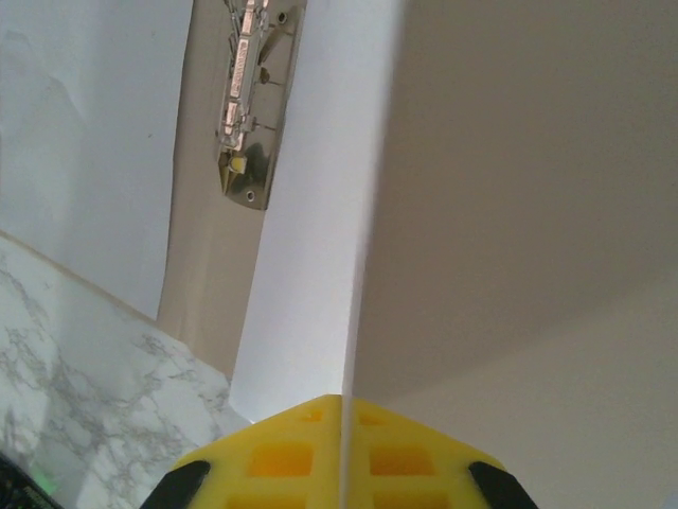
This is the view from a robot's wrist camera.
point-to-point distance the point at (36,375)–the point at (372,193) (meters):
0.376
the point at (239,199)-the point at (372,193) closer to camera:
point at (372,193)
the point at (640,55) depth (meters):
0.138
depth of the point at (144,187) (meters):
0.268
